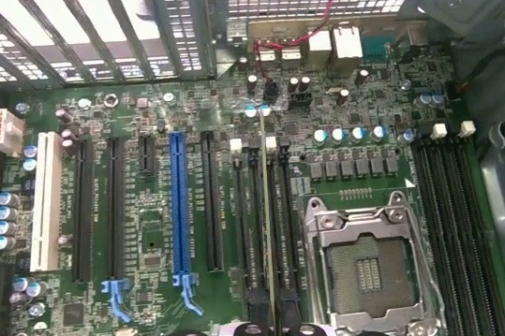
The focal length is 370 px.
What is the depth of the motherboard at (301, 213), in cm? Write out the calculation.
Physical span ~ 31.1 cm
Edges: (8, 215), (489, 213)
Span in the image = sqrt((489 - 8)**2 + (215 - 213)**2) = 481 px
Depth = focal length * physical span / span in the image = 370 * 31.1 / 481 = 23.9 cm
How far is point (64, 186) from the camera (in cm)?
23.7
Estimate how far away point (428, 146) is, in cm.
24.9
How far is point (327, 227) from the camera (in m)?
0.23
